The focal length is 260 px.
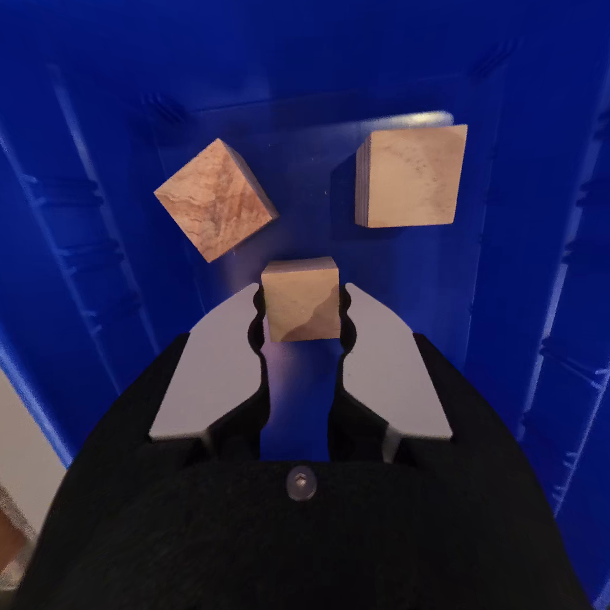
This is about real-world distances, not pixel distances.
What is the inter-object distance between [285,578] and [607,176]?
15.3 centimetres

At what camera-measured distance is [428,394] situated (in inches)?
2.77

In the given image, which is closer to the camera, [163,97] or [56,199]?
[56,199]

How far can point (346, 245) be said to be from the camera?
0.161 metres

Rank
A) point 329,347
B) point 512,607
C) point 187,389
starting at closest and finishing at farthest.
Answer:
point 512,607 < point 187,389 < point 329,347

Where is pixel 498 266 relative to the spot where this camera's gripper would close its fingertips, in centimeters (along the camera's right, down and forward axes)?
(11.1, -1.3, 0.3)

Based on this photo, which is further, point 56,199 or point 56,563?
point 56,199

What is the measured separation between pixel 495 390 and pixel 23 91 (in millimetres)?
255

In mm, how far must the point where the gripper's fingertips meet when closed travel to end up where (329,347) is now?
63

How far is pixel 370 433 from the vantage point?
6.6cm

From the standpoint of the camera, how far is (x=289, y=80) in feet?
0.392

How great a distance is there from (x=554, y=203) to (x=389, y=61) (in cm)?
9.6

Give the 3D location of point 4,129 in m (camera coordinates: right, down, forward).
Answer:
(-0.090, -0.053, 0.077)

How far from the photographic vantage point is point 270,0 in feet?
0.251

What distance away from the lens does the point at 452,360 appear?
189mm

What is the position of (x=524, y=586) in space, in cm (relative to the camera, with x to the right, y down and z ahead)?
(3.2, 4.2, 3.8)

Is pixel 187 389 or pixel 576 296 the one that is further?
pixel 576 296

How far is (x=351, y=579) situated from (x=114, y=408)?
0.213 feet

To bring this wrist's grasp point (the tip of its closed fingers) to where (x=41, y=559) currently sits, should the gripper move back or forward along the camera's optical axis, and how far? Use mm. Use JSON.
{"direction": "back", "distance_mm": 100}

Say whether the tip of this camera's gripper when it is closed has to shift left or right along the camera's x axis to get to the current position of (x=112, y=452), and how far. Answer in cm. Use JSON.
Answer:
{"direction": "left", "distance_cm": 4.2}

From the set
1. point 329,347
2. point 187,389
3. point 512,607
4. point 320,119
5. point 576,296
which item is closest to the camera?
point 512,607

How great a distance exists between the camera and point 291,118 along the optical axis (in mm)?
137

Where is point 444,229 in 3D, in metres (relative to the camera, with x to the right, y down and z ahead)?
(0.085, -0.046, 0.156)

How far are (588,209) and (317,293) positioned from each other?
0.370 feet

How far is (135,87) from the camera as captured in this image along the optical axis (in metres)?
0.108

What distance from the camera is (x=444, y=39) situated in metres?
0.104

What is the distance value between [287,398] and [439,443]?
0.158m
